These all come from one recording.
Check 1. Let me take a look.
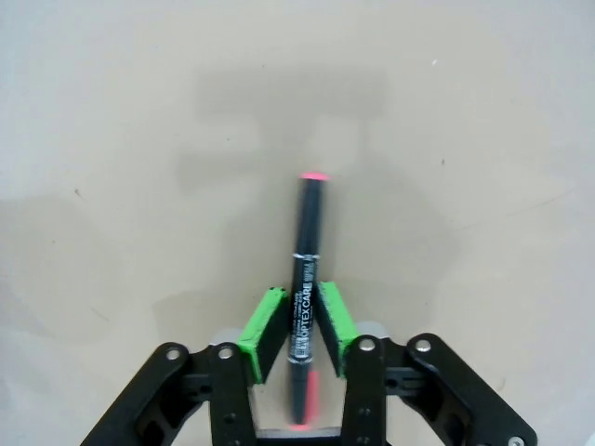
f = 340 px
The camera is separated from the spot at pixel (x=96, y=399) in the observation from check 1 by 16.0 cm.
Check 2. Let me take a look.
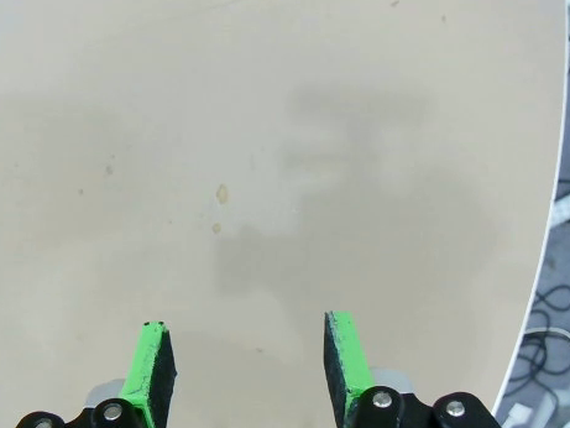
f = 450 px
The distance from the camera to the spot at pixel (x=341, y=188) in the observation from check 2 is 28.1 cm.
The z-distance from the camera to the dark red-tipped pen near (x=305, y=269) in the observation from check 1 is 14.0 cm.
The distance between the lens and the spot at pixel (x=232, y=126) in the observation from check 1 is 13.0 cm.
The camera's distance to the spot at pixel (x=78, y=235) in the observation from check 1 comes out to 13.6 cm.
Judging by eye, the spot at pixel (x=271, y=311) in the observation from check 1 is 12.7 cm from the camera.
